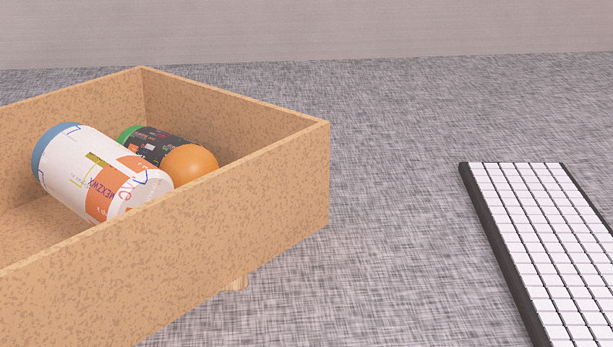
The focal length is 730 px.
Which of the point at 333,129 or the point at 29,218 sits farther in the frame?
the point at 333,129

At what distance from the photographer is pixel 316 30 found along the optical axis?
1.32 metres

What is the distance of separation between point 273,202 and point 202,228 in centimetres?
9.4

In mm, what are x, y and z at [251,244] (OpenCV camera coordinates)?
(-53, 69, 703)

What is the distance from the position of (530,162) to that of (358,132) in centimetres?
24.2

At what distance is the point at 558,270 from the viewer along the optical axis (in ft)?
2.26

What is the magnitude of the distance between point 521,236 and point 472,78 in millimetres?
555

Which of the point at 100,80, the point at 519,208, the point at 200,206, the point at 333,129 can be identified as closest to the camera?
the point at 200,206

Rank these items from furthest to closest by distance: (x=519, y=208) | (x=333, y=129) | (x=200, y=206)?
(x=333, y=129) → (x=519, y=208) → (x=200, y=206)

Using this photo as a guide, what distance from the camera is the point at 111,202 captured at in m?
0.65

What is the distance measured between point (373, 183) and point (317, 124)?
0.570 ft

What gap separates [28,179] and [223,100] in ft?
0.78

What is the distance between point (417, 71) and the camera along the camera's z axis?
1278 millimetres

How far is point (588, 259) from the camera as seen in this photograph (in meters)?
0.70

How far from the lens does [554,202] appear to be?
81.2cm

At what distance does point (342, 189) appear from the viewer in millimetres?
874

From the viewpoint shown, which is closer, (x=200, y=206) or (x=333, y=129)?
(x=200, y=206)

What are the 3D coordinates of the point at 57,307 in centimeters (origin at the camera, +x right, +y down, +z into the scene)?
(-18.4, 9.9, 54.0)

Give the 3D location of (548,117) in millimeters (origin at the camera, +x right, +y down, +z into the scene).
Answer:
(359, -83, 1084)

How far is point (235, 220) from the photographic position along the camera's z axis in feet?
2.21

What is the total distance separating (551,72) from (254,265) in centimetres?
78.3

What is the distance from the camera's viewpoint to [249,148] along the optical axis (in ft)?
2.72

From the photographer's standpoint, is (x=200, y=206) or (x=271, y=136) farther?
(x=271, y=136)
